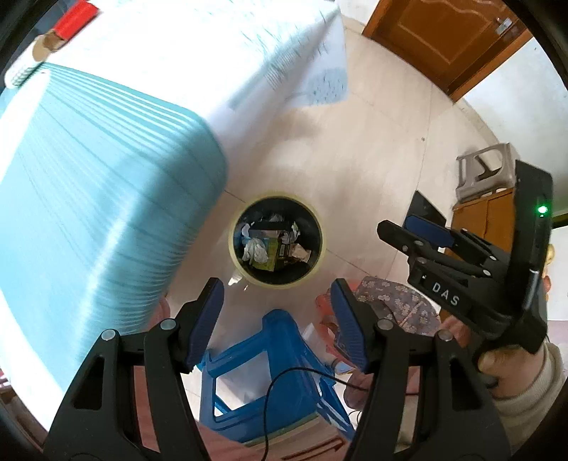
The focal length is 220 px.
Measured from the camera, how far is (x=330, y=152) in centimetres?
86.6

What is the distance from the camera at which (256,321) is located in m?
0.758

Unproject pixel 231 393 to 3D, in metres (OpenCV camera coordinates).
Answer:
(-0.194, 0.685, 0.684)

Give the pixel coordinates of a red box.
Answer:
[72,20]

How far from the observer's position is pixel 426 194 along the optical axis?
0.872m

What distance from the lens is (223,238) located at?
80.7cm

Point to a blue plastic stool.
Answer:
(269, 372)

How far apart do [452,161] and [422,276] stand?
4.240 feet

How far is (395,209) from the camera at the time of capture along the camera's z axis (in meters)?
0.845

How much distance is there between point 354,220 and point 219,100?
776mm

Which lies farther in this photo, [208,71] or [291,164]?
[291,164]

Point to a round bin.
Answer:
(238,262)

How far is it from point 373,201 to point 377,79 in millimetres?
799

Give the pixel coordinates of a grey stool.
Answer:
[483, 170]

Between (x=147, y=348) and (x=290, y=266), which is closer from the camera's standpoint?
(x=147, y=348)

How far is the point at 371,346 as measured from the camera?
76 millimetres

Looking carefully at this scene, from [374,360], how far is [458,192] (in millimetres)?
1266

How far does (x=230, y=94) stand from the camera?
0.437 feet

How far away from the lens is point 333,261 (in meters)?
0.794

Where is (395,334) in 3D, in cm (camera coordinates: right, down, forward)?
(5.0, 4.7, 7.6)
